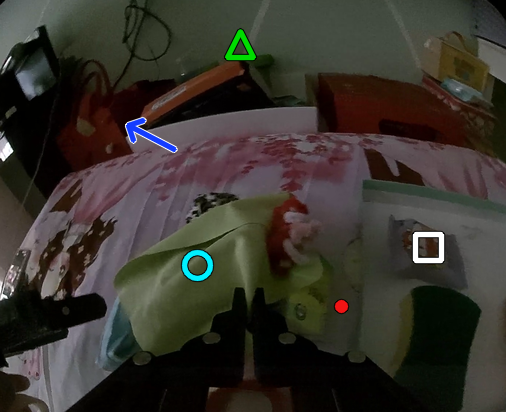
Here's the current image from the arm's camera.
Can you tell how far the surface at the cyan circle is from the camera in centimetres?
roughly 13.9 cm
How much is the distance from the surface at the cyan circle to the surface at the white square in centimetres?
roughly 18.6 cm
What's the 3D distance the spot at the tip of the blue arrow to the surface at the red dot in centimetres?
roughly 54.9 cm
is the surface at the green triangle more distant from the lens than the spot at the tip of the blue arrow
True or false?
true
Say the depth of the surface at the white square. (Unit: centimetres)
roughly 14.6 cm
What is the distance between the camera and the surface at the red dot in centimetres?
roughly 16.0 cm
